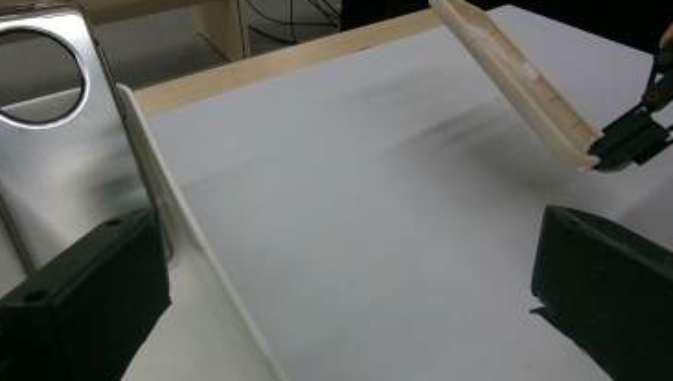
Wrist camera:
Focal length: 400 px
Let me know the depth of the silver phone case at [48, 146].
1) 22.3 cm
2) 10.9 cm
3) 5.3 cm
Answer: 1) 22.3 cm
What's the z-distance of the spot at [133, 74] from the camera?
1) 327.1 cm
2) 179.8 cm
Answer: 2) 179.8 cm
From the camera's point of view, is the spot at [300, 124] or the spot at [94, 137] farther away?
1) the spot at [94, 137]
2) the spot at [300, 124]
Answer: 2) the spot at [300, 124]
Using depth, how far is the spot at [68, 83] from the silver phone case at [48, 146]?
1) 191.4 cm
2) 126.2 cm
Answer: 1) 191.4 cm
